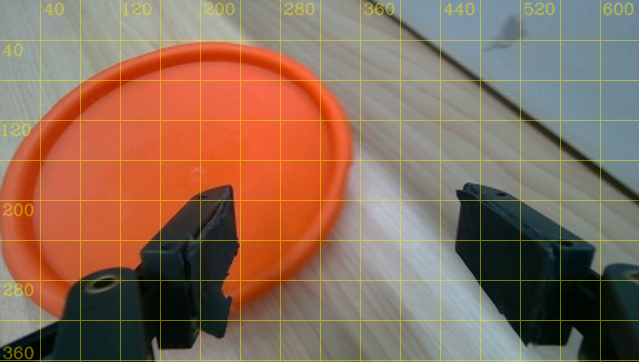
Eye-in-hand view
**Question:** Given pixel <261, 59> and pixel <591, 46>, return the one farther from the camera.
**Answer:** pixel <261, 59>

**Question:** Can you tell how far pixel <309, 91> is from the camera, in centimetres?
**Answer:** 16.8 centimeters

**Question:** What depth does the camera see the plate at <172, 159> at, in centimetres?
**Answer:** 16.2 centimeters

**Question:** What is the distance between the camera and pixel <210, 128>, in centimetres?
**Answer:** 16.8 centimeters

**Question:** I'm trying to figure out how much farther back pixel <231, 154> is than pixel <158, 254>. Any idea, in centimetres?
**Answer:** 10.0 centimeters

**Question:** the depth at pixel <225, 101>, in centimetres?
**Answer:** 17.4 centimeters

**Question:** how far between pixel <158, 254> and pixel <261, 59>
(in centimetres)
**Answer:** 14.1 centimeters

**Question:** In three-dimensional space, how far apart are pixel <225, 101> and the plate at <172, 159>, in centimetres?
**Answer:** 4.0 centimeters

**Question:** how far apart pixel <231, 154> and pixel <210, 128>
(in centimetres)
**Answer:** 2.0 centimeters

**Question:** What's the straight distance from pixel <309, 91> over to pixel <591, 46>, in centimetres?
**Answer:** 12.0 centimeters

